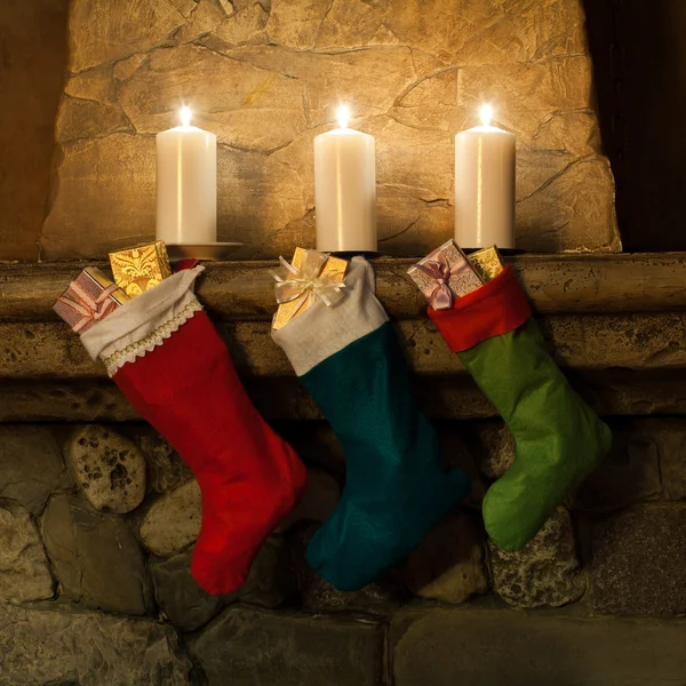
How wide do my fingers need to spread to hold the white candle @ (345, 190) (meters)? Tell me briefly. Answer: The breadth of the white candle @ (345, 190) is about 0.07 m.
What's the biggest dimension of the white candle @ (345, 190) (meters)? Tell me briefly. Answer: The object referred to as the white candle @ (345, 190) is roughly 0.17 m long.
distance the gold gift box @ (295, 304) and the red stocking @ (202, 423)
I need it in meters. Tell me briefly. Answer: The straight-line distance between the gold gift box @ (295, 304) and the red stocking @ (202, 423) is 0.17 m.
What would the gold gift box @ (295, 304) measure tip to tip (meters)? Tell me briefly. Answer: The physical length of the gold gift box @ (295, 304) comes to roughly 0.11 m.
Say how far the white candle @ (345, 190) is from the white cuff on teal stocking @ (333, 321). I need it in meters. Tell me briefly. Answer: The white candle @ (345, 190) and the white cuff on teal stocking @ (333, 321) are 0.16 m apart.
